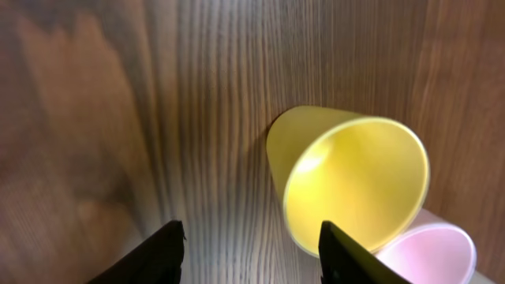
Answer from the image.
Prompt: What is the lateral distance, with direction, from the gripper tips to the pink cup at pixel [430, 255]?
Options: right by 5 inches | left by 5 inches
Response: right by 5 inches

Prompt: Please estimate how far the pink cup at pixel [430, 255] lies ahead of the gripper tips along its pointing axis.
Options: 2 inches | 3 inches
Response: 2 inches

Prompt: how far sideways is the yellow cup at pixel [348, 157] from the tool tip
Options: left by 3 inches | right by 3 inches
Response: right by 3 inches

